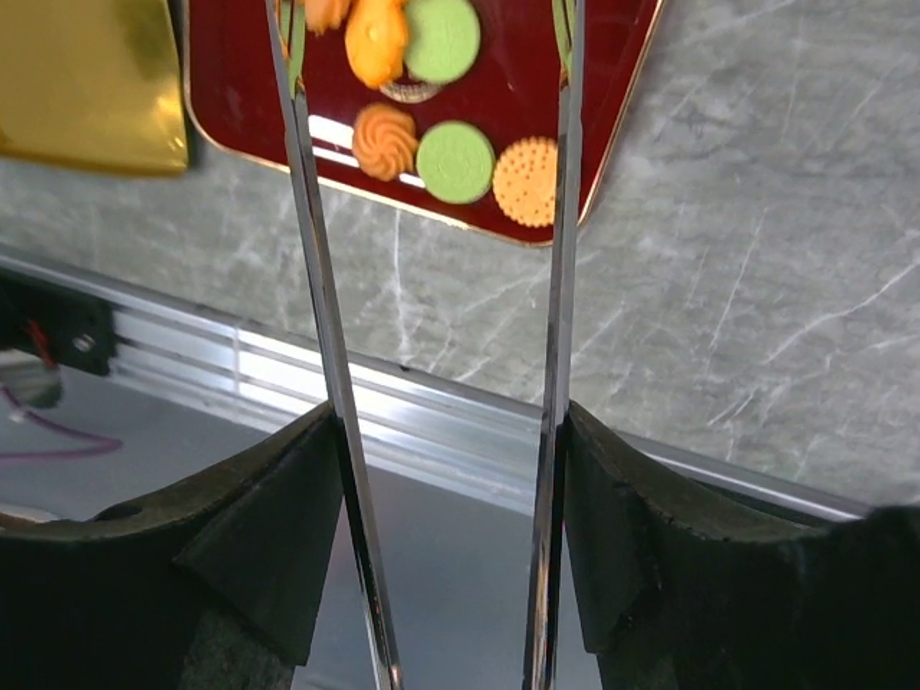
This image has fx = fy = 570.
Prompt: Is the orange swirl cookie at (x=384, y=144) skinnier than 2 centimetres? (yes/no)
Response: No.

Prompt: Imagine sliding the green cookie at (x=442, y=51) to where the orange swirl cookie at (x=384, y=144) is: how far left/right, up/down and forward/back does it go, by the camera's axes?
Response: Left by 3.4 centimetres, down by 4.0 centimetres, forward by 2.6 centimetres.

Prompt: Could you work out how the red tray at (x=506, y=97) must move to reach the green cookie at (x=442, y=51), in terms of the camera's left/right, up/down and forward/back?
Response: Left by 3.4 centimetres, up by 1.9 centimetres, back by 1.2 centimetres.

